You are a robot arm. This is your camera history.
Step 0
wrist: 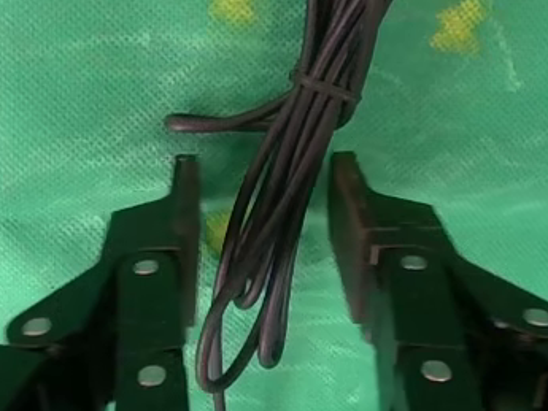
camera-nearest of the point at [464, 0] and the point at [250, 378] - The point at [464, 0].
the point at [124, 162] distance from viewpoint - 158 millimetres.
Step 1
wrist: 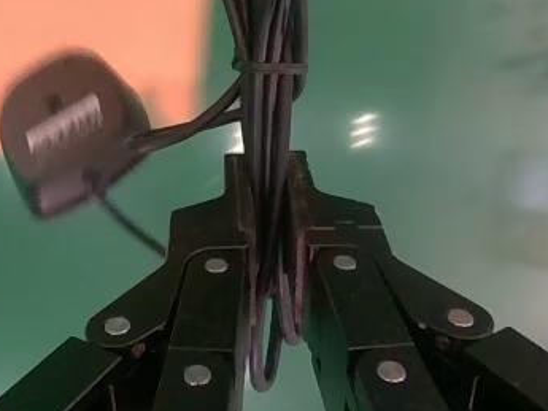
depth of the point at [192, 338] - 98 millimetres.
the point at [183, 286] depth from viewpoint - 111 millimetres.
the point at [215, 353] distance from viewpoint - 95 millimetres.
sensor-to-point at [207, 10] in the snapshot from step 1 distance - 502 millimetres.
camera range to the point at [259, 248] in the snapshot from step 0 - 143 millimetres.
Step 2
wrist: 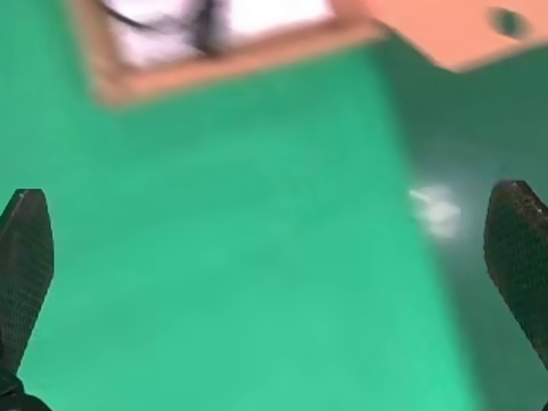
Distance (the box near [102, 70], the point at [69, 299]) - 137 millimetres.
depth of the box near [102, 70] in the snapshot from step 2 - 408 millimetres.
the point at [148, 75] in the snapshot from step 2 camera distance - 399 millimetres.
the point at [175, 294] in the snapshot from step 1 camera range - 110 millimetres.
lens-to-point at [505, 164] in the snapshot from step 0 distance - 180 millimetres.
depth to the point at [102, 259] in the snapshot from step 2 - 401 millimetres.
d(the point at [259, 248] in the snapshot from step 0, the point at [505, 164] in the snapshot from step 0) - 74 millimetres.
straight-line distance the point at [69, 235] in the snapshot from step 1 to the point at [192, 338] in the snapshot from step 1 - 441 millimetres.
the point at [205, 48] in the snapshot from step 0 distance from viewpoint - 152 millimetres.
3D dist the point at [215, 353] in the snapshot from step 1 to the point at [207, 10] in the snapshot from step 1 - 441 millimetres.
